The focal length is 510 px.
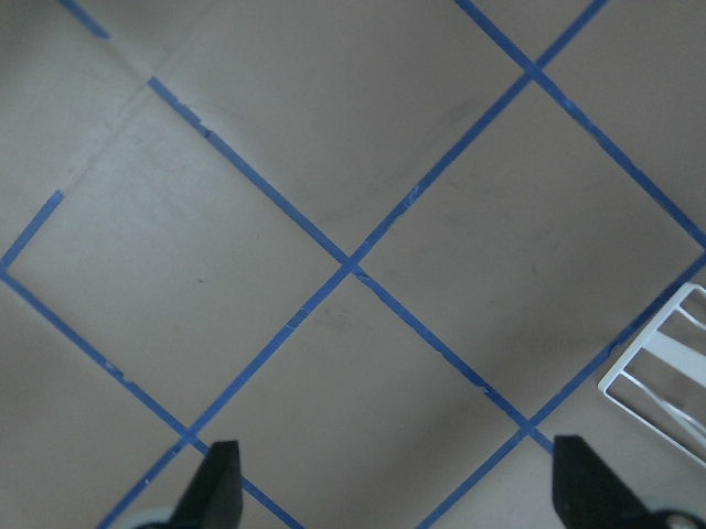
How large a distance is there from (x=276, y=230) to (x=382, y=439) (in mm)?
233

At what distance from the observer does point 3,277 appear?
503 mm

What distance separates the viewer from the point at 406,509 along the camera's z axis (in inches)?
20.54

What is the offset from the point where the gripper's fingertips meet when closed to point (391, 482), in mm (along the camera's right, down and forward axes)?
(22, 165, 358)

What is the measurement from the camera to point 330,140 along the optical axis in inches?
18.63

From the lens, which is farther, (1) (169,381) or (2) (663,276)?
(1) (169,381)

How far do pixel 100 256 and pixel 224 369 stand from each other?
16.4 centimetres

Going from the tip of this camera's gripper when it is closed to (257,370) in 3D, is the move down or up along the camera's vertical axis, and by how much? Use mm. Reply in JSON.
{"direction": "down", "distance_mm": 49}

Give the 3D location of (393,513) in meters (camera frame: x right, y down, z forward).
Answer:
(0.035, 0.259, 0.523)

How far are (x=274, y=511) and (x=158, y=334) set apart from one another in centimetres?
21.9

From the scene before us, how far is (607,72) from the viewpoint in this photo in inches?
17.92

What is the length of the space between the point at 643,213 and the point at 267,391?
0.398 m

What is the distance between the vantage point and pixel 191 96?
0.473 metres

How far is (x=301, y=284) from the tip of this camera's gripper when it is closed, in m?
0.342

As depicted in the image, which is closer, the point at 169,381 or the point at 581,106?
the point at 581,106

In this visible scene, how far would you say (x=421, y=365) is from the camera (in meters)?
0.500

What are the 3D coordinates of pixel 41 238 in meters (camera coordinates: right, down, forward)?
(-0.310, -0.022, 0.496)

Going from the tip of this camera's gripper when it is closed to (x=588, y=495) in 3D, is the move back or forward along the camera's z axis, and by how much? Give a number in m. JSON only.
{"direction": "back", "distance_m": 0.036}

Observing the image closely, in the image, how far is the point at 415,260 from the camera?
486 millimetres

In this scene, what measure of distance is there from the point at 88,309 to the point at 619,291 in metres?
0.515

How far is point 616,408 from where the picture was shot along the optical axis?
1.634ft

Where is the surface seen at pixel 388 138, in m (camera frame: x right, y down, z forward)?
(0.027, -0.114, 0.471)

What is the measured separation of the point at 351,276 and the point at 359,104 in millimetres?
160

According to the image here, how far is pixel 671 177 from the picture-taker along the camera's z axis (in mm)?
466
